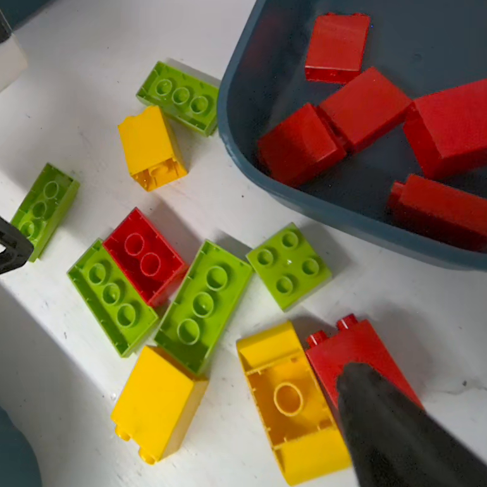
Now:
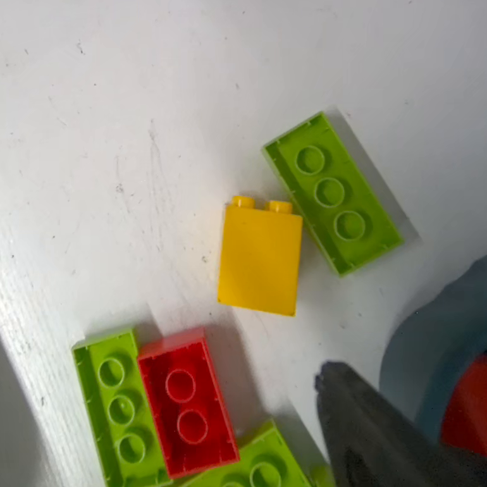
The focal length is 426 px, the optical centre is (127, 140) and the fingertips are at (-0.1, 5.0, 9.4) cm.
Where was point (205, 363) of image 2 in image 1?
[144, 221]
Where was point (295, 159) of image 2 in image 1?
[155, 91]
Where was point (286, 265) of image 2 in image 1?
[159, 130]
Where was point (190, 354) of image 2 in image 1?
[132, 222]
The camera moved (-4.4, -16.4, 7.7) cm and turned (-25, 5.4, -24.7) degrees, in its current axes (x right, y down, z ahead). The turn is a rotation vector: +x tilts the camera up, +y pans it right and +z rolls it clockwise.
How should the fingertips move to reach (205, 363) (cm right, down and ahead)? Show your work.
Same point in image 1: (144, 221)
Lens distortion: small
With the camera's turn undone = (144, 221) rotated by (25, -5.4, 24.7) degrees = (109, 29)
Parallax in y = 29 - 363 = -334 px
Pixels from centre = 29 - 140 = -111 px
Depth = (focal length * move down - pixels from centre * move ahead) / parallax = (426 * (-16.4) - (-111) * 7.7) / (-334) = (-6986.4 - (-854.7)) / (-334) = -6131.7 / (-334) = 18.4 cm
Right of the camera ≈ 3.4 cm
Down from the camera ≈ 9.0 cm
Offset = (right, down, depth) - fingertips = (3.4, 9.0, 18.4) - (-0.1, 5.0, 9.4) = (3.5, 4.0, 9.0) cm
Would closing now pinch that exact spot? no
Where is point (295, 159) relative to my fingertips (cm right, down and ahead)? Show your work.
Same point in image 1: (155, 91)
Lens distortion: small
With the camera's turn undone = (155, 91) rotated by (25, -5.4, 24.7) degrees = (181, -103)
Parallax in y = -103 - 159 = -262 px
Pixels from centre = -103 - 140 = -243 px
Depth = (focal length * move down - pixels from centre * move ahead) / parallax = (426 * (-16.4) - (-243) * 7.7) / (-262) = (-6986.4 - (-1871.1)) / (-262) = -5115.3 / (-262) = 19.5 cm
Right of the camera = (x - centre x) * depth / focal length = (295 - 127) * 19.5 / 426 = 7.7 cm
Down from the camera = (y - centre y) * depth / focal length = (159 - 140) * 19.5 / 426 = 0.9 cm
Offset = (right, down, depth) - fingertips = (7.7, 0.9, 19.5) - (-0.1, 5.0, 9.4) = (7.8, -4.1, 10.1) cm
Would closing now pinch that exact spot? no
